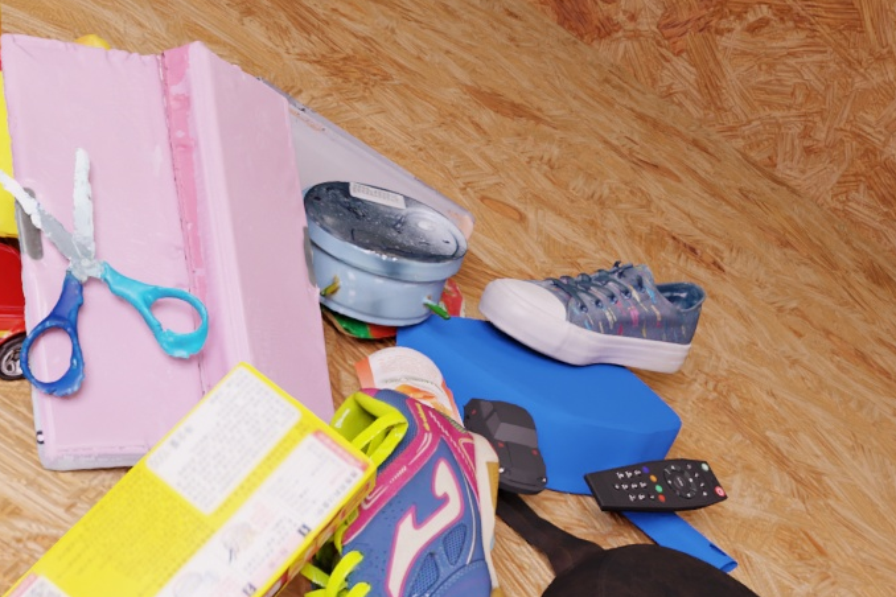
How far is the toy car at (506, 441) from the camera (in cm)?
75.9
